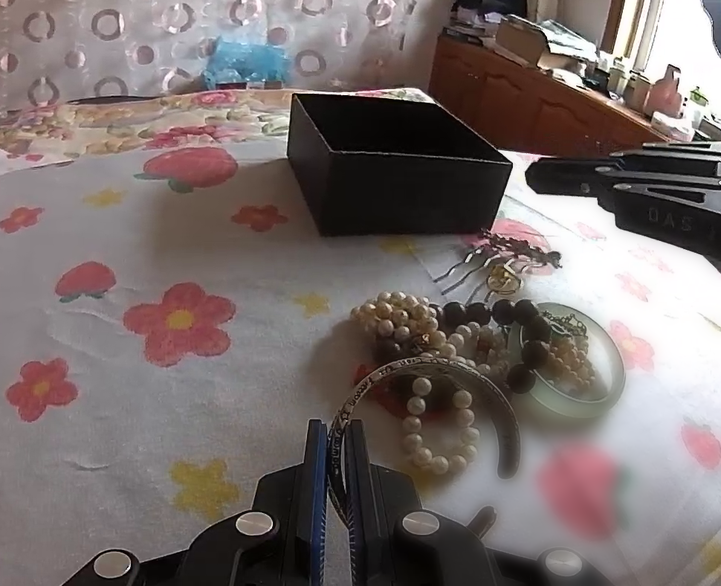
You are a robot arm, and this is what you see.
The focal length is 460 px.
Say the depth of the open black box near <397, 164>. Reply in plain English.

The camera is separated from the open black box near <397, 164> by 10.2 in.

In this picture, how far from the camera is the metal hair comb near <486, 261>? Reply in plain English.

The camera is separated from the metal hair comb near <486, 261> by 11.4 in.

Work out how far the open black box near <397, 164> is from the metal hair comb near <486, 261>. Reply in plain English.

As the crow flies, the open black box near <397, 164> to the metal hair comb near <486, 261> is 3.4 in.

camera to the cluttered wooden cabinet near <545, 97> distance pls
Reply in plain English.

The cluttered wooden cabinet near <545, 97> sits 61.5 in from the camera.

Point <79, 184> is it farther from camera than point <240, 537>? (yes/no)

yes

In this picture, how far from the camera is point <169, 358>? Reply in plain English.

Looking through the camera, point <169, 358> is about 7.4 in away.

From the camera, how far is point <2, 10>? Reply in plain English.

The range from the camera to point <2, 10> is 47.3 in.

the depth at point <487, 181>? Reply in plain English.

Point <487, 181> appears at a camera distance of 11.3 in.

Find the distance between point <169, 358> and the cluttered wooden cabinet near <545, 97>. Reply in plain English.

distance from point <169, 358> to the cluttered wooden cabinet near <545, 97> is roughly 70.1 in

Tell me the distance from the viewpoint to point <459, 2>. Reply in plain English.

The distance from the camera to point <459, 2> is 77.1 in.

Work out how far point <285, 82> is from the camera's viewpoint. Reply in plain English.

The camera sees point <285, 82> at a depth of 77.4 in.

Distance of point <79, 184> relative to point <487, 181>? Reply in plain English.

Measured in 3D, the distance from point <487, 181> to point <79, 184> is 11.7 in.

